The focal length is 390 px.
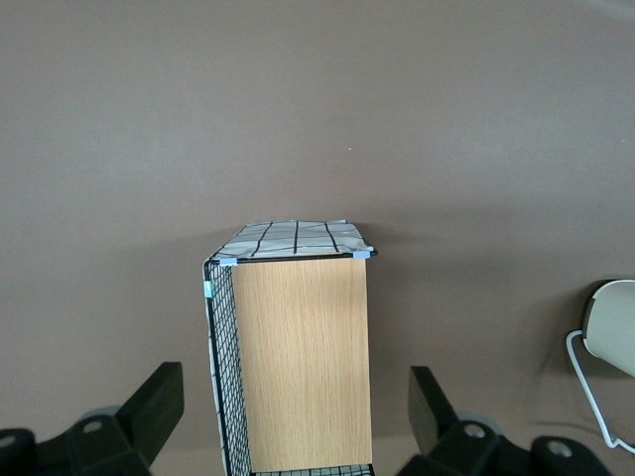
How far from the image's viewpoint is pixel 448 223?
57.6cm

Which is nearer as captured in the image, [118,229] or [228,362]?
[228,362]

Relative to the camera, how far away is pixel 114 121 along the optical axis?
54.0 cm

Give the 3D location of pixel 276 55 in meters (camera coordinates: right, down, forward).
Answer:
(-0.061, -0.261, 0.532)

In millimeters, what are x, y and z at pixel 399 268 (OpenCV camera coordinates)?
(120, 38, 585)

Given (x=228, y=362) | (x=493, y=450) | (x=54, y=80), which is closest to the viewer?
(x=493, y=450)

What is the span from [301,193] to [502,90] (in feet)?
1.065

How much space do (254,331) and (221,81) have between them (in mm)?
351

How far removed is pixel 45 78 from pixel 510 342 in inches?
31.09

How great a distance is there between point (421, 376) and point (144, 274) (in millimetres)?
531

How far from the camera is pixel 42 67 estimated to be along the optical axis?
1.735ft

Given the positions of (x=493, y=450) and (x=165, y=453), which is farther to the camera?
(x=165, y=453)

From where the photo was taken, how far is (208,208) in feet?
1.842

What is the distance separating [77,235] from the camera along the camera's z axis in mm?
563

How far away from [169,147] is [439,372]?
0.544 metres

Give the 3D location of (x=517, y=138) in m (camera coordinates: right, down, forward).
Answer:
(0.288, -0.153, 0.559)

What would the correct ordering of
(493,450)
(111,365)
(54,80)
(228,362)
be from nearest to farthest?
1. (493,450)
2. (228,362)
3. (54,80)
4. (111,365)

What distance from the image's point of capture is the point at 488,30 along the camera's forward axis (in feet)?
1.755

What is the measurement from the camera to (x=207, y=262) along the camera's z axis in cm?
35.1

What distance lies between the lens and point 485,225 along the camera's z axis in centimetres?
57.7

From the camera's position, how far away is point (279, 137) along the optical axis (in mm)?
549

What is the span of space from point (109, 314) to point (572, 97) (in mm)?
757
